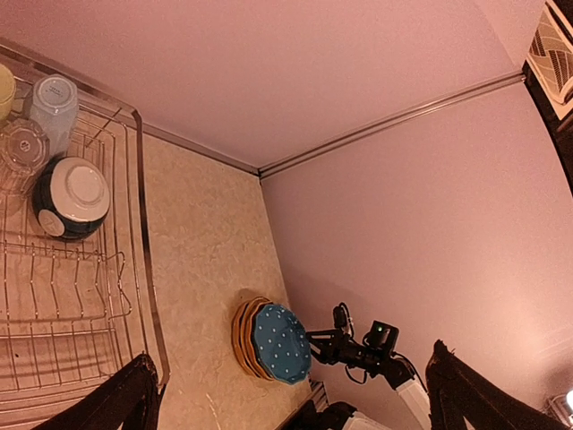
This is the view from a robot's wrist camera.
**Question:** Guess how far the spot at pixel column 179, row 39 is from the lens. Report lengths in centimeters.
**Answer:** 41.6 cm

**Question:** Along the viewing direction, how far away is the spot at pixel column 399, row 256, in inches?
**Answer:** 34.7 in

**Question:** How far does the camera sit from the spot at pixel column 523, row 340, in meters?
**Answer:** 0.684 m

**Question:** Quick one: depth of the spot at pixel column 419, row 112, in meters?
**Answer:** 0.871 m

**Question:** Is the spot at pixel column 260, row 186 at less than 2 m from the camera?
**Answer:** yep

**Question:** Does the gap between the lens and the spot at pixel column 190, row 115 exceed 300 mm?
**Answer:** yep

